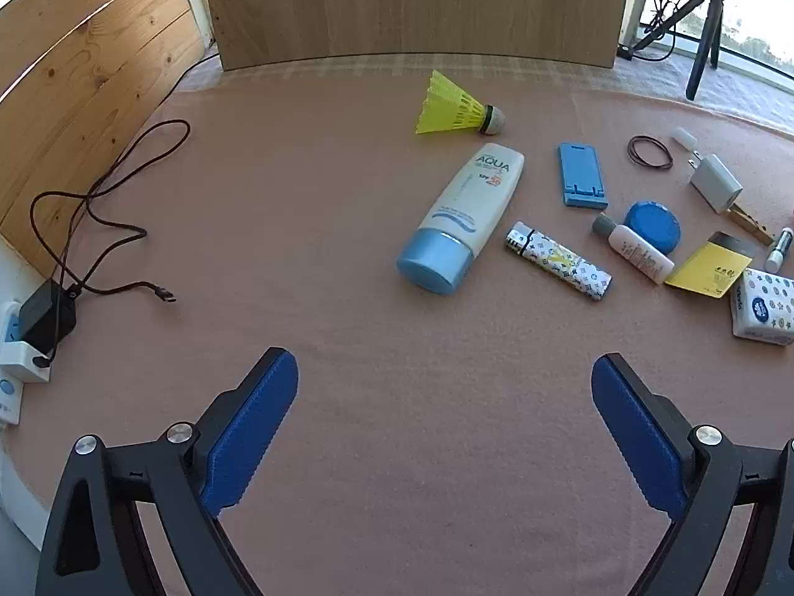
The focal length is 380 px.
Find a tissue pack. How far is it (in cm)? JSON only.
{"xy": [766, 307], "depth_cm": 21.6}
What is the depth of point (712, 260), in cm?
26.0
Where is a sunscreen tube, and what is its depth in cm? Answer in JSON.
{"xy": [465, 217], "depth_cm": 25.9}
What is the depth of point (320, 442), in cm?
19.9
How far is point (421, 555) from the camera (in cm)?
16.1
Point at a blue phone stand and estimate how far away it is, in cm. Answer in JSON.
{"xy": [581, 175], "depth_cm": 32.0}
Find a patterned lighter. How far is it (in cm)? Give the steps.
Location: (558, 260)
Opposite edges: (508, 231), (606, 289)
Size in pixels = √((606 - 508)² + (289 - 231)²) = 114 px
Actual size ≈ 8.2 cm
Distance = focal length · actual size / size in pixels = 380 · 8.2 / 114 = 27.3 cm
